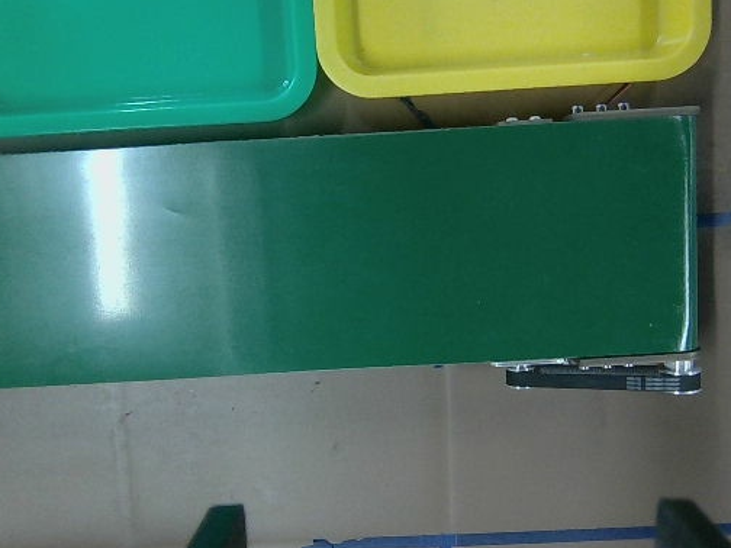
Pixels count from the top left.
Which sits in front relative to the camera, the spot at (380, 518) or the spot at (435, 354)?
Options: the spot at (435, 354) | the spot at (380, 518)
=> the spot at (435, 354)
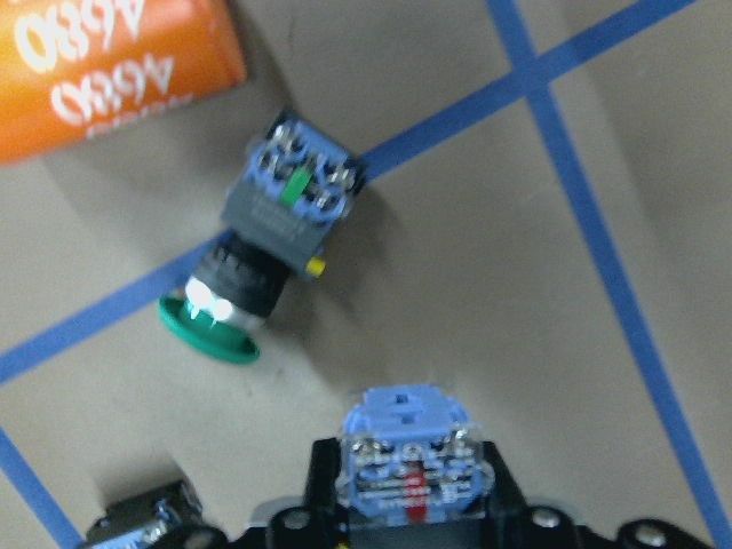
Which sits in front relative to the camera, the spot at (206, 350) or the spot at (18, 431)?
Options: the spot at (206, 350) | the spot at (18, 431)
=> the spot at (206, 350)
